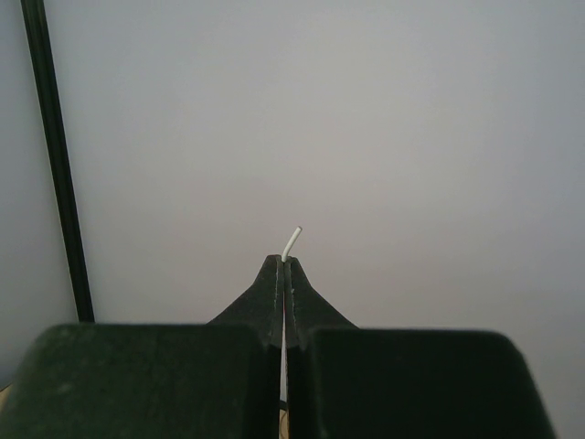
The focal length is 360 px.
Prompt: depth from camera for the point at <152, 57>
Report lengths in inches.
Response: about 27.2 inches

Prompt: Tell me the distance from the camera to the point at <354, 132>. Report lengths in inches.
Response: about 23.1 inches

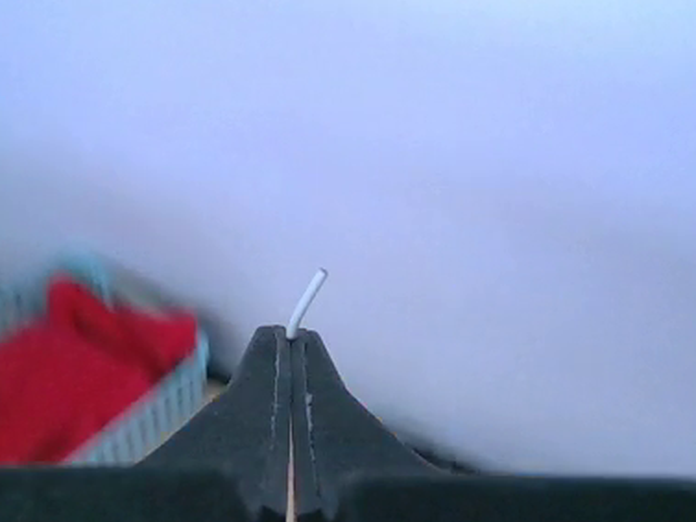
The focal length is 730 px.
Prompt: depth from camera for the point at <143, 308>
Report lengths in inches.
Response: about 26.6 inches

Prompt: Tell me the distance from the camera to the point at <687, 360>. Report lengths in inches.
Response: about 21.3 inches

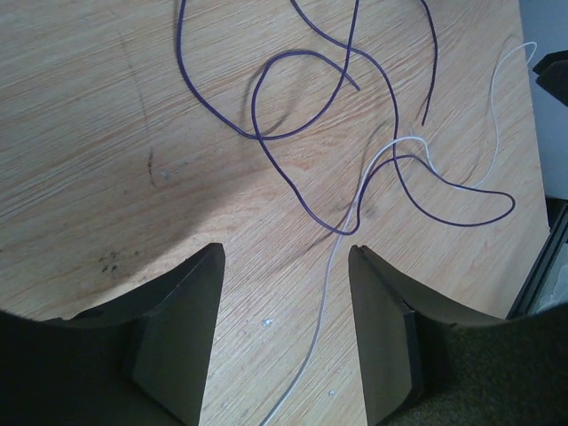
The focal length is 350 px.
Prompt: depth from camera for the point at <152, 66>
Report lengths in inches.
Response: about 5.6 inches

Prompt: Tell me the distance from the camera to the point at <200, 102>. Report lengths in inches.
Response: about 6.2 inches

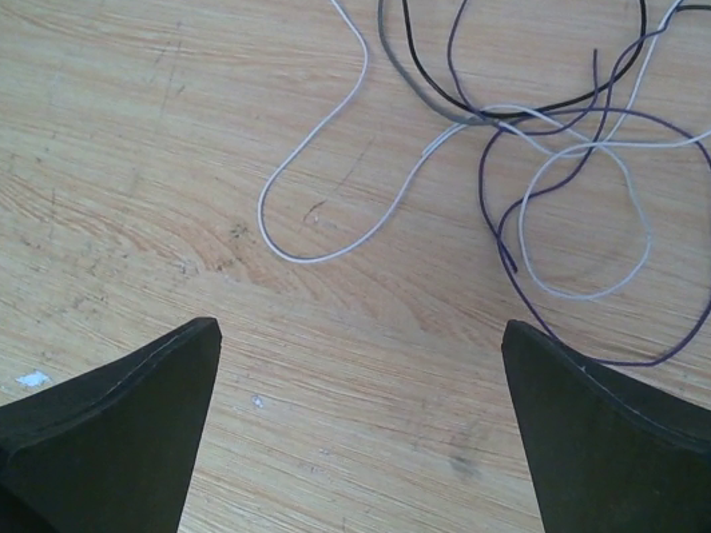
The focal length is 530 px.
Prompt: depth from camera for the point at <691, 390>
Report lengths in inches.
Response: about 9.3 inches

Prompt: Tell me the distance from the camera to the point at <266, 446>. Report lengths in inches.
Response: about 9.9 inches

